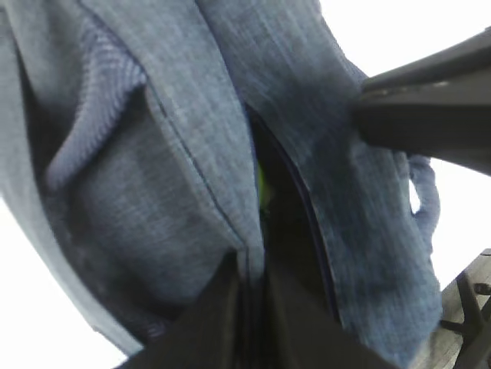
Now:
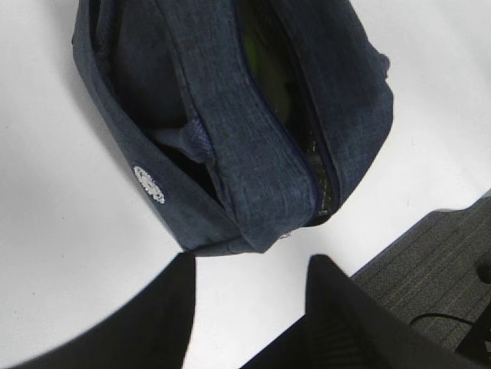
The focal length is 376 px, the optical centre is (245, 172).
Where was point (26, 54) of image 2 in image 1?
out of view
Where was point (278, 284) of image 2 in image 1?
out of view
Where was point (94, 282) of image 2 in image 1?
out of view
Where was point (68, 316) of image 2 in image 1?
out of view
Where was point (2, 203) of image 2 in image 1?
out of view
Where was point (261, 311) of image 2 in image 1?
out of view
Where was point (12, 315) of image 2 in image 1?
out of view
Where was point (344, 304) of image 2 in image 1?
on the gripper
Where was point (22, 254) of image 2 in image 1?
out of view
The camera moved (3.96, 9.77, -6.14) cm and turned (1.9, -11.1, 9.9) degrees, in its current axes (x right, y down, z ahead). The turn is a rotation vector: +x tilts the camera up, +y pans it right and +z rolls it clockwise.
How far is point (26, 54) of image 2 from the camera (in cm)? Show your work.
Same point in image 1: out of view, so can't triangulate
Estimated depth ≈ 34.5 cm
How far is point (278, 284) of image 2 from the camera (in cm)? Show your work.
Same point in image 1: out of view, so can't triangulate
Estimated depth ≈ 36.5 cm
